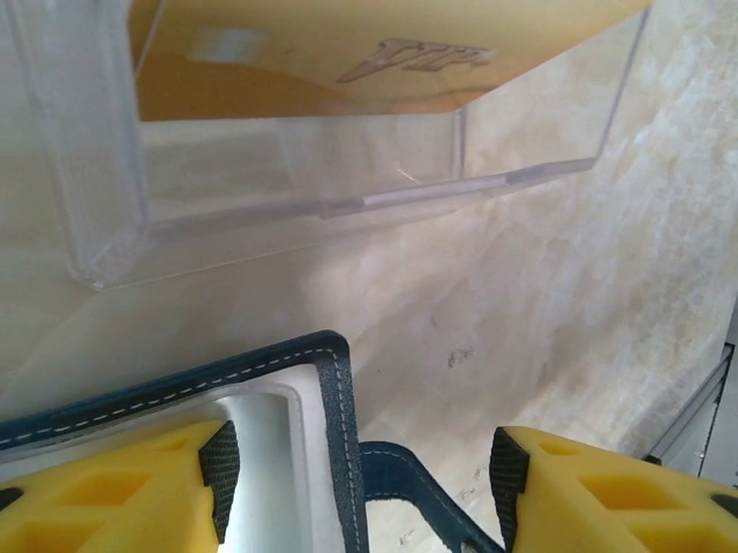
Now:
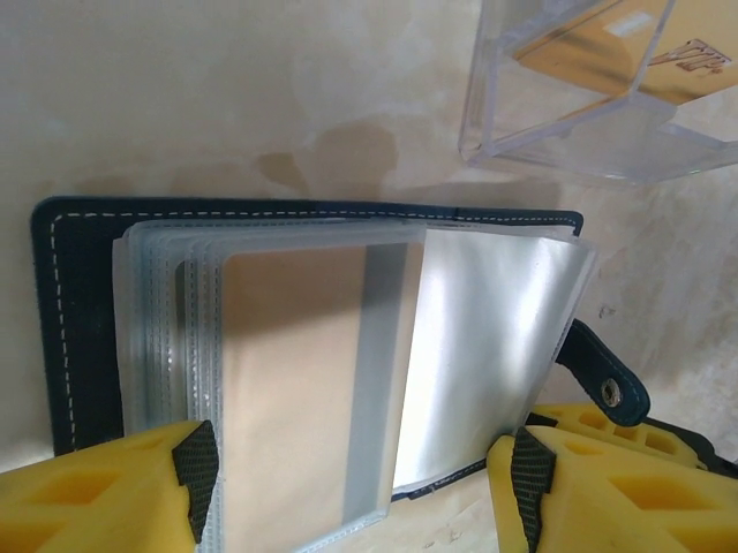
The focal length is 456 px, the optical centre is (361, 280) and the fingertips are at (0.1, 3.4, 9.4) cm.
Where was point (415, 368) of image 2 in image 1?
out of view
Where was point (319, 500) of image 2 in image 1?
out of view
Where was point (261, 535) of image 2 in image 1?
out of view
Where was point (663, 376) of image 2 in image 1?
[565, 384]
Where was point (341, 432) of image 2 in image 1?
out of view
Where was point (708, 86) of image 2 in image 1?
[500, 76]
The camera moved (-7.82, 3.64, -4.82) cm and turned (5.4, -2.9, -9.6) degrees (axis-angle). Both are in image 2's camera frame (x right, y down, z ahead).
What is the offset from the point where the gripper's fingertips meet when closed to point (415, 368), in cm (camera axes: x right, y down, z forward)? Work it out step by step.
Match in image 1: out of view, so can't triangulate
Depth by eye ≈ 13.4 cm
Right of the camera = (x - centre x) * depth / focal length = (415 - 361) * 13.4 / 456 = 1.6 cm
Down from the camera = (y - centre y) * depth / focal length = (368 - 280) * 13.4 / 456 = 2.6 cm
Offset = (right, down, depth) - fingertips = (1.6, 2.6, 13.4) - (0.1, 3.4, 9.4) = (1.5, -0.8, 4.0) cm
Would closing now pinch that exact spot? no
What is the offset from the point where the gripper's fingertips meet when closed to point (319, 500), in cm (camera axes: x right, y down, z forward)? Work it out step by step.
Match in image 1: out of view, so can't triangulate
Depth by eye ≈ 12.4 cm
Right of the camera = (x - centre x) * depth / focal length = (319 - 361) * 12.4 / 456 = -1.1 cm
Down from the camera = (y - centre y) * depth / focal length = (500 - 280) * 12.4 / 456 = 6.0 cm
Offset = (right, down, depth) - fingertips = (-1.1, 6.0, 12.4) - (0.1, 3.4, 9.4) = (-1.2, 2.6, 3.0) cm
Would closing now pinch that exact spot? no
